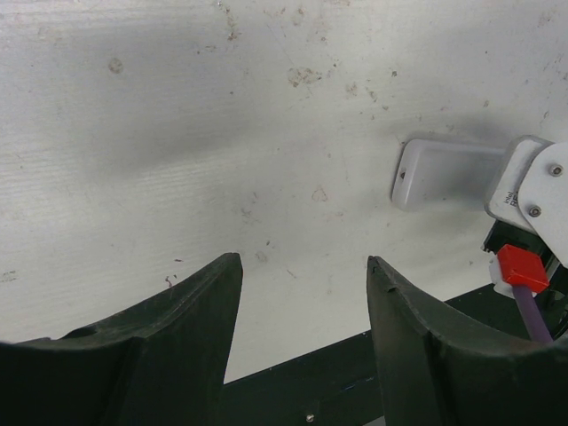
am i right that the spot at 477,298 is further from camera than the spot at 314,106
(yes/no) Yes
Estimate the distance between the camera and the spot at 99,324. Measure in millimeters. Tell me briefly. Estimated at 84 mm.
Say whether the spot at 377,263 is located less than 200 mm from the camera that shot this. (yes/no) Yes
